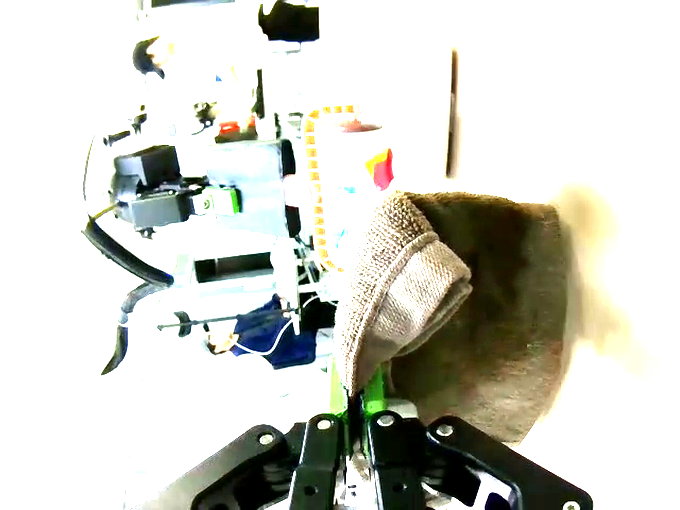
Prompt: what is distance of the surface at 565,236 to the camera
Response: 0.184 m

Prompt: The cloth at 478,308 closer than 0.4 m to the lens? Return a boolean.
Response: true

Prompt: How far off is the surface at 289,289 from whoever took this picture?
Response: 2.206 m

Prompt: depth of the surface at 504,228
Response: 0.168 m

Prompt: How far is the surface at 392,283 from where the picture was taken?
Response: 0.118 m

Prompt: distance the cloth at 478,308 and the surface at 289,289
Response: 2.070 m

